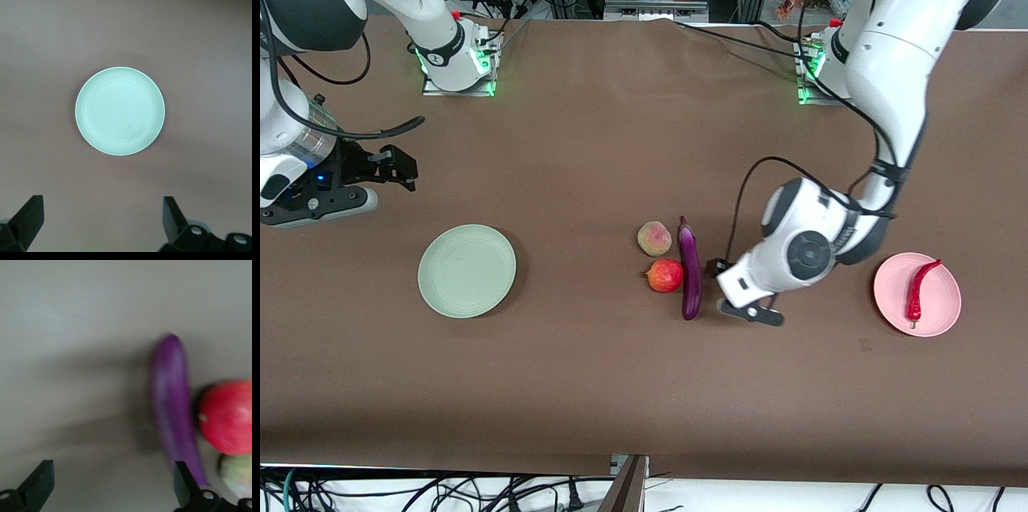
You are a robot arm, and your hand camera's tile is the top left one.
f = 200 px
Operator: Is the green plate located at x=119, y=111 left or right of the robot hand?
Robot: right
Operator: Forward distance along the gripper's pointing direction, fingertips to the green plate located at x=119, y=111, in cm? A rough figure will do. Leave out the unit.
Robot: 37
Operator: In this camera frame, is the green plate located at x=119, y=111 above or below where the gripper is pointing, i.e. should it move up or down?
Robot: up
